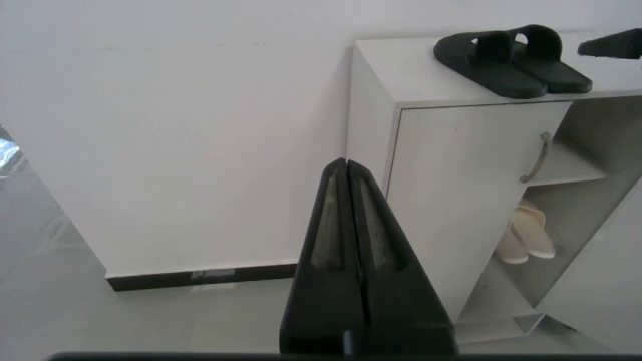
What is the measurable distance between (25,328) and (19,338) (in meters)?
0.025

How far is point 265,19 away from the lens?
53.1 centimetres

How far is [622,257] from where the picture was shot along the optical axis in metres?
0.596

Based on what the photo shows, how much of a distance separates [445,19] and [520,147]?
271mm

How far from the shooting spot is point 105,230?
30.28 inches

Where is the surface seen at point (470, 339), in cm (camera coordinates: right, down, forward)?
(37.7, 38.7, 81.5)

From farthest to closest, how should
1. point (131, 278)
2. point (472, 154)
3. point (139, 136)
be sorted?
point (131, 278), point (139, 136), point (472, 154)

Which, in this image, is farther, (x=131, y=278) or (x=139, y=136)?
(x=131, y=278)

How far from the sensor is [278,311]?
2.829 feet

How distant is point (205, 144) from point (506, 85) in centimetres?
53.0

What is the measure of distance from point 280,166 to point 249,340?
0.445 m

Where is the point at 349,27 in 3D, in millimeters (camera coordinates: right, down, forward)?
(49, -267, 554)

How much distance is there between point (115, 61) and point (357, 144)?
43.5cm

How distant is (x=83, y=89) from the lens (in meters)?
0.565

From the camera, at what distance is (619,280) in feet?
2.030

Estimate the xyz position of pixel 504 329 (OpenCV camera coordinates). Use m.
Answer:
(0.470, 0.370, 0.833)

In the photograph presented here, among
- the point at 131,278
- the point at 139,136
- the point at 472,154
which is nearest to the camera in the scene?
the point at 472,154

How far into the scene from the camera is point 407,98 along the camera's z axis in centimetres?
39.0

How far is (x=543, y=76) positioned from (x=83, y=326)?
3.572 feet

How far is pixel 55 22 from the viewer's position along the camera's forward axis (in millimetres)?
499

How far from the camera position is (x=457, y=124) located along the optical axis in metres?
0.410

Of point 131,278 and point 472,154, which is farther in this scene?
point 131,278

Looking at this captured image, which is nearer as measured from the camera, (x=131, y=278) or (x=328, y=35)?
(x=328, y=35)
